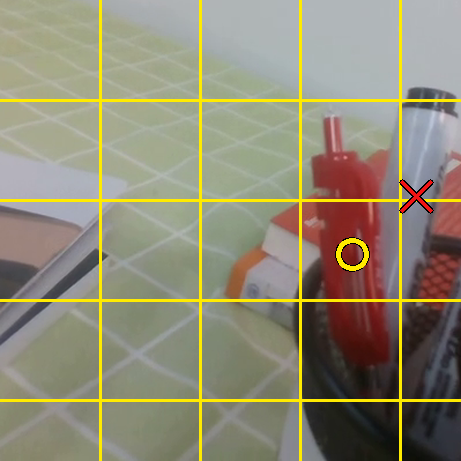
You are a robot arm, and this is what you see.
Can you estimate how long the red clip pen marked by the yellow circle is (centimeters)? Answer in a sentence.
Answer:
I'd say 5.1 cm.
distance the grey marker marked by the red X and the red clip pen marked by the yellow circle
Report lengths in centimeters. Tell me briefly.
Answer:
Roughly 2.6 cm.
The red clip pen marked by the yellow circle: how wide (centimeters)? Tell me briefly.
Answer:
Something like 1.4 cm.
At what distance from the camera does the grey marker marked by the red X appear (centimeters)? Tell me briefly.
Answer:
17.3 cm from the camera.
